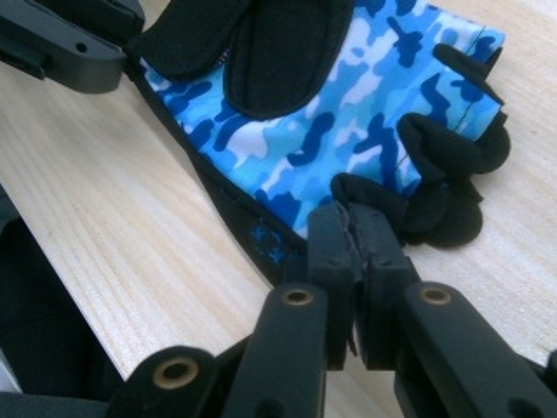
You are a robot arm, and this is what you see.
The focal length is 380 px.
[request] depth of the spot at (469, 128)
[inches]
[reply] Depth: 4.1 inches.
[request] Tell me the distance between the camera and the spot at (270, 105). [inches]
[reply] Roughly 4.8 inches from the viewpoint.
[request] Between the spot at (141, 267) and the spot at (371, 270), what's closest to the camera?
[reply] The spot at (371, 270) is closer to the camera.
[request] So how far is the spot at (371, 270) from the spot at (408, 235)? [inches]
[reply] That's roughly 1.8 inches.
[request] Guess how far the spot at (408, 235) is from the lens. [inches]
[reply] About 4.3 inches from the camera.
[request] How far does the camera sit from the spot at (462, 107)? [inches]
[reply] About 4.0 inches.
[request] If you stretched a string from the spot at (303, 154) straight to the spot at (462, 107), how long would it be? [inches]
[reply] Estimated: 1.8 inches.
